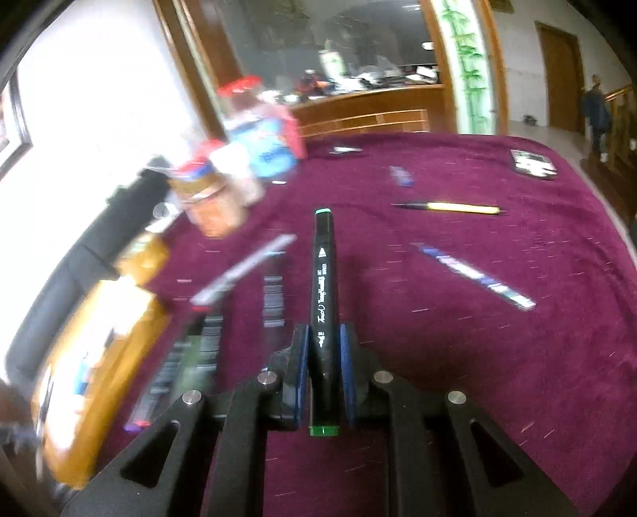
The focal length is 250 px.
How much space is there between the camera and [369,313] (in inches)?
7.92

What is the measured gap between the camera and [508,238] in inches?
8.16

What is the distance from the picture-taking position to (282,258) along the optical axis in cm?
28.7

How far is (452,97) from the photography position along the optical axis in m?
0.727

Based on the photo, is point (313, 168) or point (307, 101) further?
point (307, 101)

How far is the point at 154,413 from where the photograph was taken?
0.527ft

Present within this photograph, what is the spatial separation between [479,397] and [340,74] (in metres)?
1.374

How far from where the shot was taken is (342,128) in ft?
3.335

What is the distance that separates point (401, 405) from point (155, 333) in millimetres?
303

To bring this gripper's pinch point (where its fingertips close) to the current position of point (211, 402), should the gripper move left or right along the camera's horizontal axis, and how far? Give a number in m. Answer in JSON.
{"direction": "left", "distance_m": 0.038}

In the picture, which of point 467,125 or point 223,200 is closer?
point 223,200

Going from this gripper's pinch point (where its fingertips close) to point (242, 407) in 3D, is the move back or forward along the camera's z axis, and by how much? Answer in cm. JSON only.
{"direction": "back", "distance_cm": 6.8}

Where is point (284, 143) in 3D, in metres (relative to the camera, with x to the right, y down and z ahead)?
(-0.069, -0.245, 0.431)

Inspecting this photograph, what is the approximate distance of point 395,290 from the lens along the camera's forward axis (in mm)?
210

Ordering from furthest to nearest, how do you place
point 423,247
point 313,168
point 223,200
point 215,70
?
point 215,70, point 313,168, point 223,200, point 423,247

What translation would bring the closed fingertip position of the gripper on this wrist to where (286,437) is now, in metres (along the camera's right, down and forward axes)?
(-0.025, 0.083, 0.013)

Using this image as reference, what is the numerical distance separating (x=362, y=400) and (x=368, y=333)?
0.122 metres

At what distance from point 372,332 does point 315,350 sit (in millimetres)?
92

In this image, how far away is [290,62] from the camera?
1023 millimetres

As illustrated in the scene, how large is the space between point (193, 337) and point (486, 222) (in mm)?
344

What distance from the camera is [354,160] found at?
0.452 metres

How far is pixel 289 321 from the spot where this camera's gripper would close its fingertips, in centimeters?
8.9

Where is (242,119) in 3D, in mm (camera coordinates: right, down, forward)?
(-148, -283, 385)

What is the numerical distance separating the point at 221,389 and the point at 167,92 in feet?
6.474

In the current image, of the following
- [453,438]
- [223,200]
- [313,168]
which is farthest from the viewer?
[313,168]

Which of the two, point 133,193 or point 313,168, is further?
point 133,193

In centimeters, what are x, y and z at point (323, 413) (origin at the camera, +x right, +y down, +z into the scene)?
(0.2, 6.3, 9.4)
